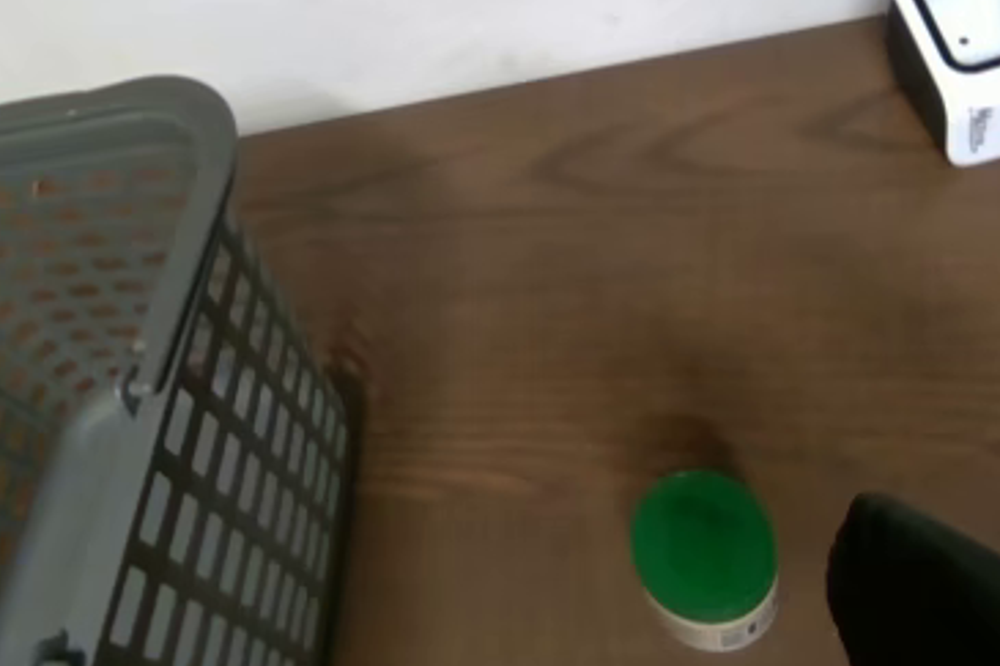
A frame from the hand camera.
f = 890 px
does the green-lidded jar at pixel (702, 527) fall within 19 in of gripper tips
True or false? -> True.
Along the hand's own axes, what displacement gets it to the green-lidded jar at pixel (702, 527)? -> Right by 5.6 in, down by 9.4 in, forward by 9.5 in.
